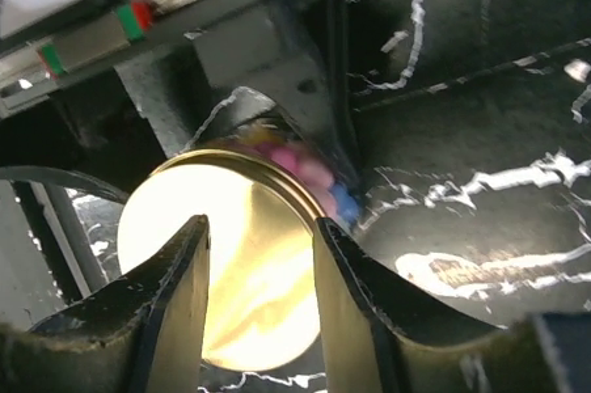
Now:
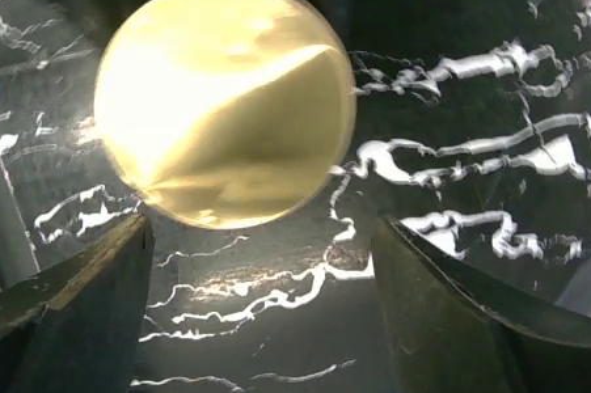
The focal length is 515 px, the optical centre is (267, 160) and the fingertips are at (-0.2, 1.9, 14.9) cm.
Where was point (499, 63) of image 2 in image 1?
[543, 176]
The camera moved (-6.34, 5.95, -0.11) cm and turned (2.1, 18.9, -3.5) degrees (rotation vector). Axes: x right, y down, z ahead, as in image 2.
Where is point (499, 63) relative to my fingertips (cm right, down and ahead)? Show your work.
Same point in image 1: (543, 176)
Lens distortion: small
Corrected for the turn = (543, 176) rotated by (-2.1, -18.9, 3.5) degrees = (350, 203)
Shift in x = 350 − 499 = -149 px
Pixels from centre = 350 − 267 = 83 px
Depth = (focal length × move right − pixels from centre × move ahead) ÷ shift = (515 × (-6.34) − 83 × (-0.11)) ÷ (-149) = (-3265.1 − (-9.13)) ÷ (-149) = -3255.97 ÷ (-149) = 21.9 cm
Right of the camera = (x − centre x) × depth ÷ focal length = (499 − 267) × 21.9 ÷ 515 = 9.9 cm
Down from the camera = (y − centre y) × depth ÷ focal length = (63 − 160) × 21.9 ÷ 515 = -4.1 cm
Offset = (right, down, depth) − fingertips = (9.9, -4.1, 21.9) − (-0.2, 1.9, 14.9) = (10.1, -6.0, 7.0) cm
Between the fingers? no
